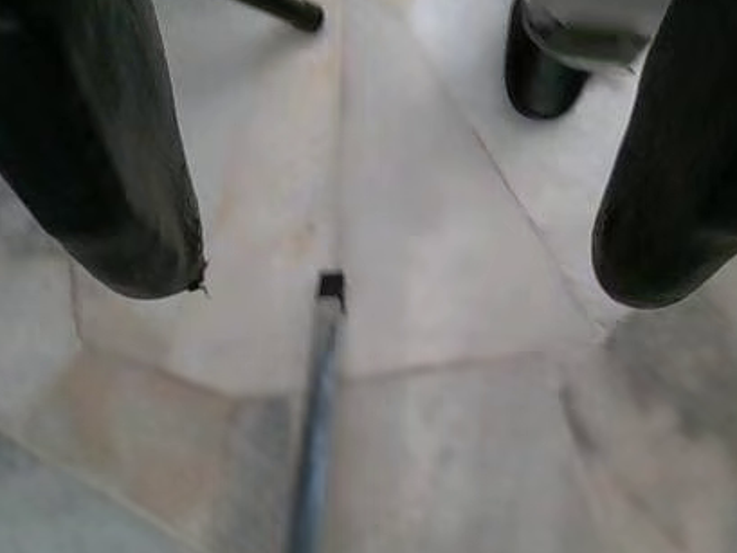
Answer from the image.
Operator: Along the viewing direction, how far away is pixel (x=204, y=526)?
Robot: 64.1 centimeters
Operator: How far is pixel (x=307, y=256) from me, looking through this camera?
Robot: 62.7 centimeters
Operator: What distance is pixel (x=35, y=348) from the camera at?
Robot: 65.1 centimeters
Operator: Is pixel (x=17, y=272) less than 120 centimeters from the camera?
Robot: yes
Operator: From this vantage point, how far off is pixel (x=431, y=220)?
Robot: 61.9 centimeters
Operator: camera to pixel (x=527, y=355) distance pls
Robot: 61.3 centimeters
